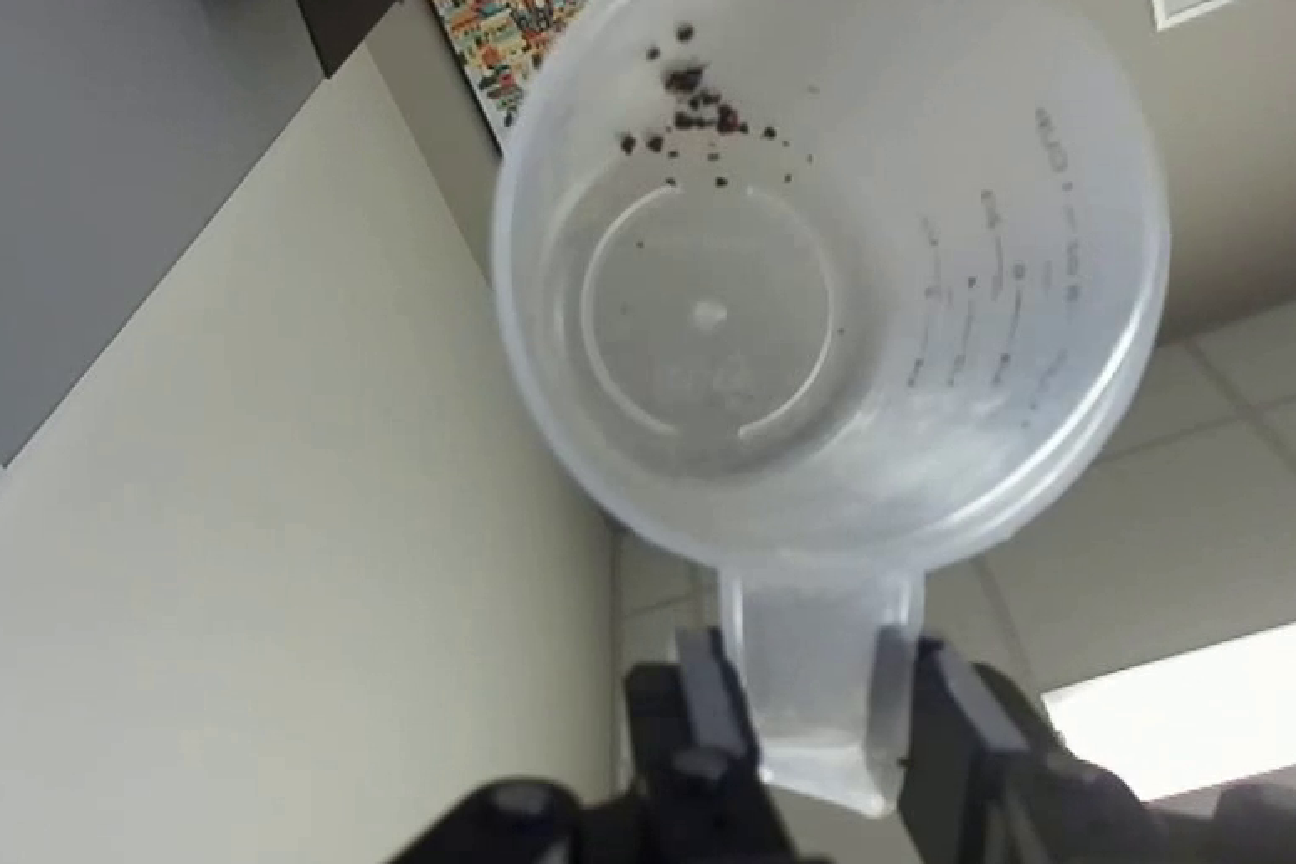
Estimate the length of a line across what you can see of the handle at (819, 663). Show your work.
Physical size ≈ 3.1 cm
Edge pixels: (818, 799), (820, 589)
Size in the image = √((820 − 818)² + (799 − 589)²) = 210 px
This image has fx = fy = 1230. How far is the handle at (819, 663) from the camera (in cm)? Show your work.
Distance from the camera = focal length × physical size / size in the image = 1230 × 3.1 / 210 = 18.2 cm
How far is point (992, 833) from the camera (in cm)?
12.5
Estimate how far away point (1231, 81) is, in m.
2.989
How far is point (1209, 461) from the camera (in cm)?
319.9
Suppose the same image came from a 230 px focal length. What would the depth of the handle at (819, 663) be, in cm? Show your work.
Distance from the camera = focal length × physical size / size in the image = 230 × 3.1 / 210 = 3.4 cm
